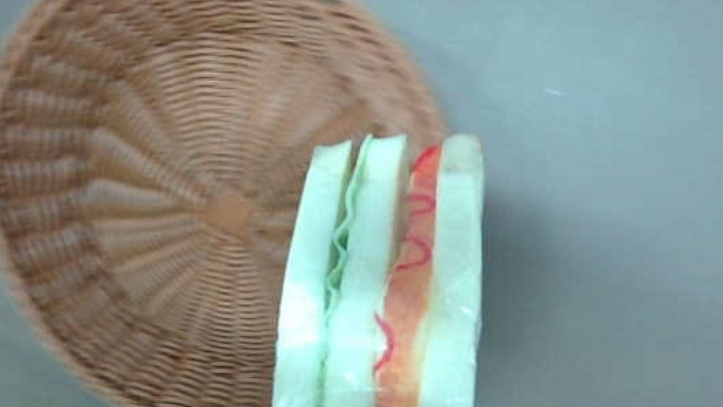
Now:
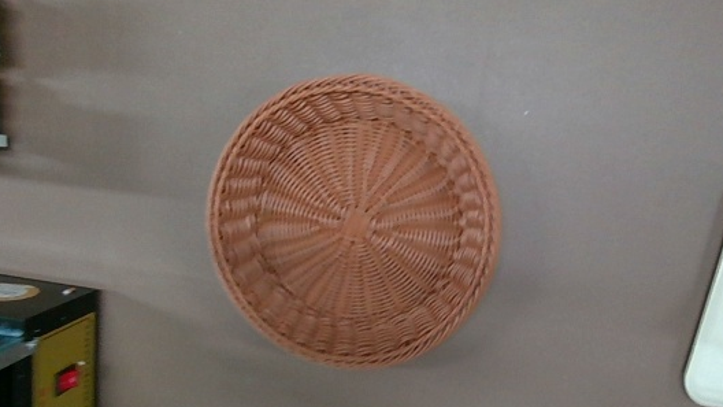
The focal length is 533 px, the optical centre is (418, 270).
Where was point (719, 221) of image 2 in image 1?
out of view
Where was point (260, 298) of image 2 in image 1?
[61, 293]
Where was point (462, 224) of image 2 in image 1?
hidden
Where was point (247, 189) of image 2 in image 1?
[67, 114]
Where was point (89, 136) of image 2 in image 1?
out of view
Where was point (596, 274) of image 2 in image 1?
[602, 381]
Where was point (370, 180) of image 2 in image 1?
[269, 146]
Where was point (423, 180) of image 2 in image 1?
hidden
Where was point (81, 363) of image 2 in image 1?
out of view
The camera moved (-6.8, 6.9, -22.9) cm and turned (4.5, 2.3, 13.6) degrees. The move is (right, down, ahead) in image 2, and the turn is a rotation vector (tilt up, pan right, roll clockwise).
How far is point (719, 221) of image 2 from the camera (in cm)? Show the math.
Same point in image 1: out of view, so can't triangulate
Estimated depth ≈ 57.4 cm
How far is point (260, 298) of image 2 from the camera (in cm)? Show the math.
Same point in image 1: (61, 293)
Lens distortion: small
With the camera's turn undone = (61, 293) rotated by (-4.5, -2.3, -13.6) degrees = (46, 426)
Shift in x = 46 − 260 = -214 px
Pixels from centre = 46 − 418 = -372 px
Depth = (focal length × move right − pixels from centre × move ahead) / shift = (533 × (-6.8) − (-372) × (-22.9)) / (-214) = (-3624.4 − 8518.8) / (-214) = -12143.2 / (-214) = 56.7 cm
